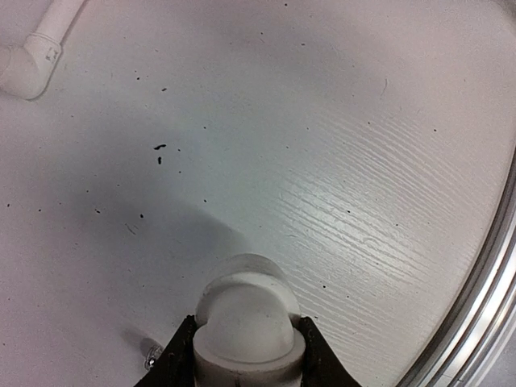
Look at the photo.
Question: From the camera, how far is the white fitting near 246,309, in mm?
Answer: 72 millimeters

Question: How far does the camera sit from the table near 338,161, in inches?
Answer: 6.7 inches

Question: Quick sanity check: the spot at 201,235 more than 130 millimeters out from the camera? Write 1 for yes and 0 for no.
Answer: 1

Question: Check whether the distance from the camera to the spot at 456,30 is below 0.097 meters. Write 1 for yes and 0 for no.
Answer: 0

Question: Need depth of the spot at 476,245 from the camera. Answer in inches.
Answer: 6.7 inches

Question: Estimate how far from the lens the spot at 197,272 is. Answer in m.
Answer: 0.170 meters

